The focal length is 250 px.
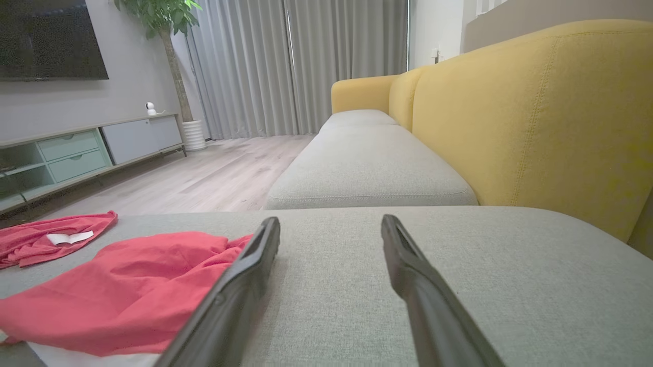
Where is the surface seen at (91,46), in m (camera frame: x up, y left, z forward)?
(1.399, 2.090, 2.109)

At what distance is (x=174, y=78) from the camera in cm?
298.8

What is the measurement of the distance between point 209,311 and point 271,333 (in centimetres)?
18.5

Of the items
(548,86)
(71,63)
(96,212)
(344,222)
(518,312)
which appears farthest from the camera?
(71,63)

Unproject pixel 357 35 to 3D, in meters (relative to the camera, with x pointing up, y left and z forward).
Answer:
(2.196, -0.403, 3.232)

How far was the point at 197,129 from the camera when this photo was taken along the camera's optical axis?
3.206 m

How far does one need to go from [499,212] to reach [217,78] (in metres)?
4.197

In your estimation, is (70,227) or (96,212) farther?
(96,212)

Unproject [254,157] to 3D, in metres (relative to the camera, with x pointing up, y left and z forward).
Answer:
(0.489, 0.754, 2.628)

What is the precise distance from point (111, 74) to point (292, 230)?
3174 millimetres

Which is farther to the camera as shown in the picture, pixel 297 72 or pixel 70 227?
pixel 297 72

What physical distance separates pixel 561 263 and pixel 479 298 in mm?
134

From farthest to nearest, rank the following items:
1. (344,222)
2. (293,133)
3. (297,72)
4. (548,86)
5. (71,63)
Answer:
(293,133), (297,72), (71,63), (548,86), (344,222)

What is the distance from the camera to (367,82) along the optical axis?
8.707 feet

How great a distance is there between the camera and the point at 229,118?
3.872m

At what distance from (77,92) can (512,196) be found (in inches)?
123.74

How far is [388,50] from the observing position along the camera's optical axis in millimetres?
3262

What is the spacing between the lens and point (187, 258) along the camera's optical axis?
27.0 cm

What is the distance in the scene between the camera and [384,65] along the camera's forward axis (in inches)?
131.32

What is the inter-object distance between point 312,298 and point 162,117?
304.5 cm

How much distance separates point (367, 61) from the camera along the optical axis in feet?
10.969

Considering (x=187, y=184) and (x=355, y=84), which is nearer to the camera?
(x=187, y=184)

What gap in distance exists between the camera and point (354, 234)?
1.200 ft
